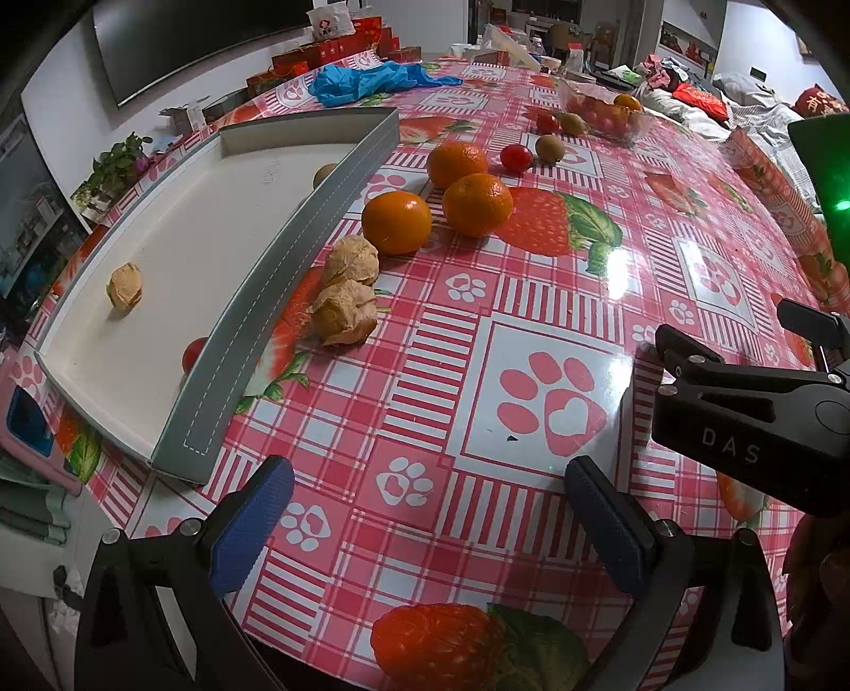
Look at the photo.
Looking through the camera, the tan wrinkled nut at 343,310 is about 12.1 cm away.
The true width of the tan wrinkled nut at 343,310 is 2.6 cm.
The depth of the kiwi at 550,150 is 20.6 cm.
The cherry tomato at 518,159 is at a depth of 19.7 cm.
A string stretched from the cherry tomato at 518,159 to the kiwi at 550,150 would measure 4.0 cm.
